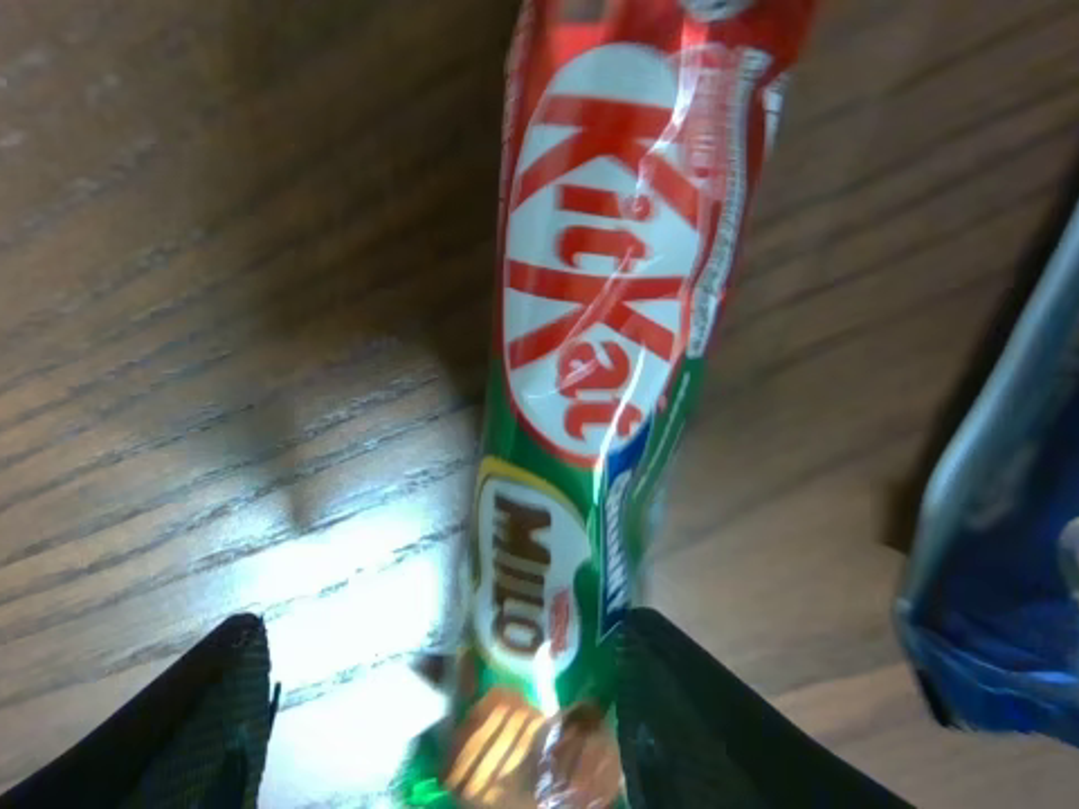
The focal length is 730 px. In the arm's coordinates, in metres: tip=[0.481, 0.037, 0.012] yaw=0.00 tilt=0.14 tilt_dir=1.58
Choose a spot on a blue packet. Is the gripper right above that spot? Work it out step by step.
Blue packet: pixel (1030, 587)
Going straight down, the gripper lands at: (431, 585)
Error right in the image ≈ 0.075 m
Error up in the image ≈ 0.013 m
Image right, in the arm's axes = (cos(yaw), sin(yaw)) = (cos(0.00), sin(0.00)) = (1.000, 0.000)
Image up, in the arm's axes = (-sin(yaw), cos(yaw)) = (0.000, 1.000)
Move = error right · image right + error up · image up = 0.075 · (1.000, 0.000) + 0.013 · (0.000, 1.000) = (0.075, 0.013) m
Target = tip + move = (0.481, 0.037) + (0.075, 0.013) = (0.556, 0.050) m
Length of the move = √(0.075² + 0.013²) = 0.076 m
Lined up (within 0.02 m)? 0.076 ≥ 0.02, so no
